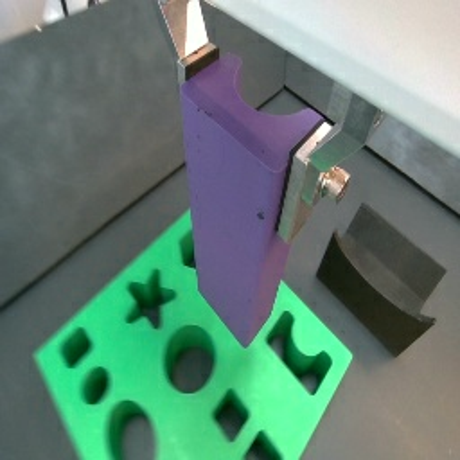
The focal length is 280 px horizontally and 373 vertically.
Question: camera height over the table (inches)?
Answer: 13.0 in

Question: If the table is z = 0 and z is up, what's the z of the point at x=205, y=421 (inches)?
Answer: 1.9 in

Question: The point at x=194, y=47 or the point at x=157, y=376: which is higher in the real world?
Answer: The point at x=194, y=47

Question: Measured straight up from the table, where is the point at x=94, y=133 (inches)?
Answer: 3.0 in

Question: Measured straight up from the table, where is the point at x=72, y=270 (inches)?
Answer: 0.0 in

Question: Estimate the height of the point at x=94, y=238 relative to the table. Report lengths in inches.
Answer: 0.0 in

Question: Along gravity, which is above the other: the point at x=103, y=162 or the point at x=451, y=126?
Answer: The point at x=451, y=126

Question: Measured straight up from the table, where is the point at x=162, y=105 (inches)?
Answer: 2.6 in

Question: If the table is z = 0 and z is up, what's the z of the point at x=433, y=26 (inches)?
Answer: 11.9 in

